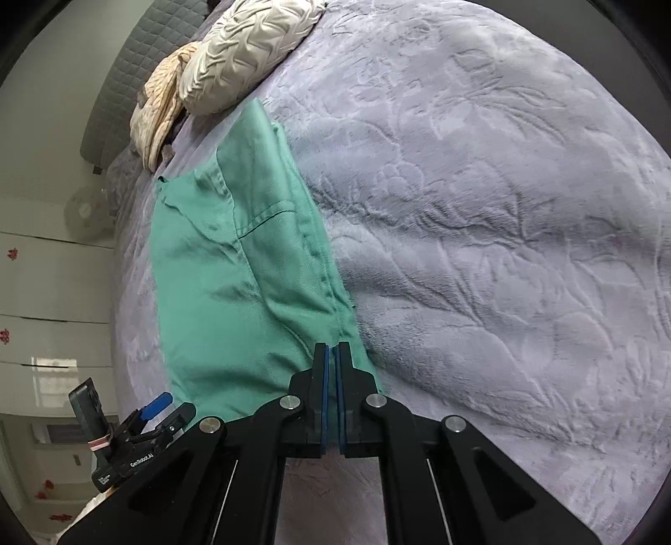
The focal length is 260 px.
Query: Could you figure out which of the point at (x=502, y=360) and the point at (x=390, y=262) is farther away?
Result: My answer is the point at (x=390, y=262).
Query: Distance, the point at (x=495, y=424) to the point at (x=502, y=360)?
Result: They're about 1.5 inches apart.
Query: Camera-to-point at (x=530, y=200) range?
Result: Around 4.2 inches.
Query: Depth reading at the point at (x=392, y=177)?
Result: I'd estimate 6.3 inches.
